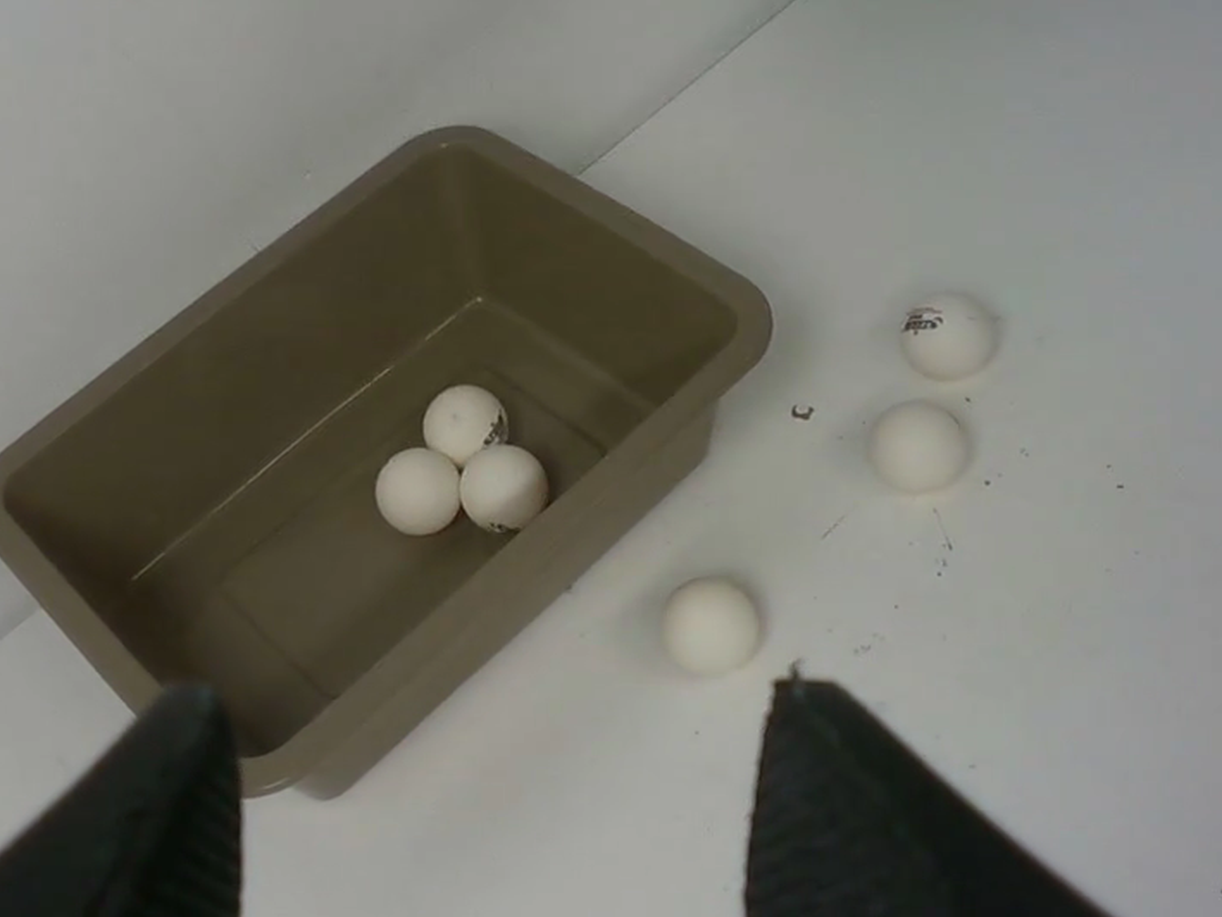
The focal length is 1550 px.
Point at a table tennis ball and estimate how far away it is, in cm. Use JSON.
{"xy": [419, 480], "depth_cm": 69.6}
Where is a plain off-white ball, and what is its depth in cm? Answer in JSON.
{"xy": [916, 440], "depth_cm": 65.5}
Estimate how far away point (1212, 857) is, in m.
0.556
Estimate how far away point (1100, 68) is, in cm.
81.7
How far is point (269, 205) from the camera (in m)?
0.727
